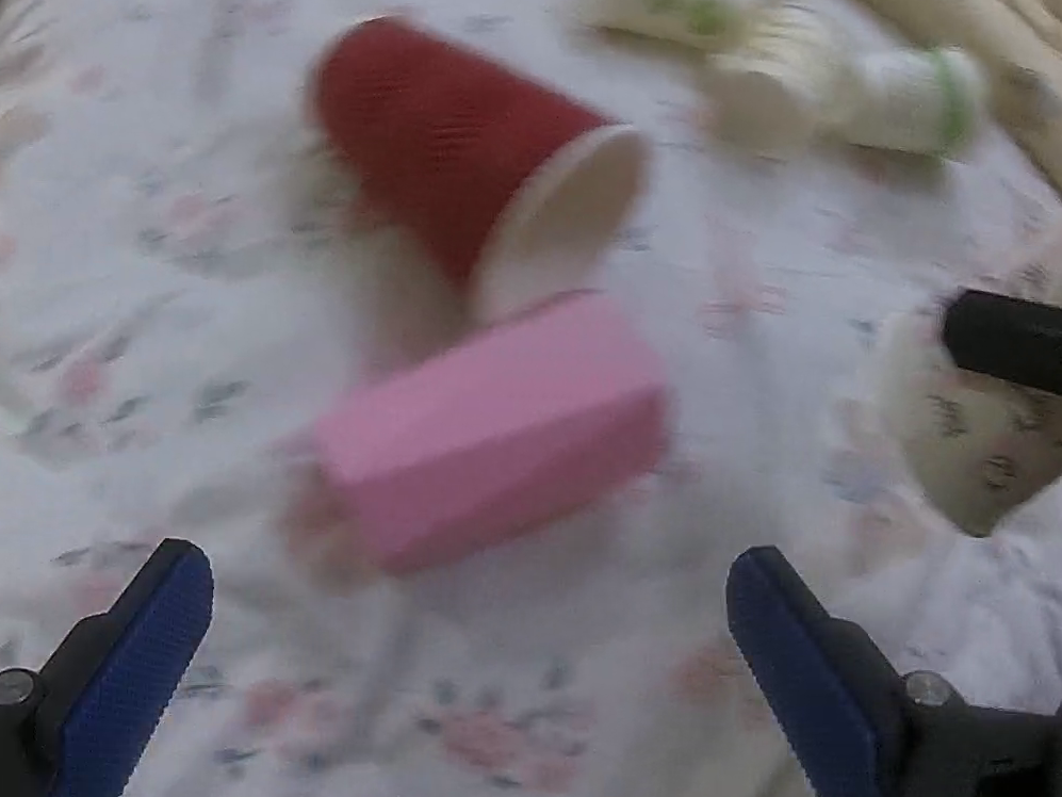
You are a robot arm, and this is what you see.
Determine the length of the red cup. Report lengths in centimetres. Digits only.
12.7
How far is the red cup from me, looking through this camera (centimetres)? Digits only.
18.6
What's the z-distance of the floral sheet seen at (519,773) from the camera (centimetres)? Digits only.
17.7
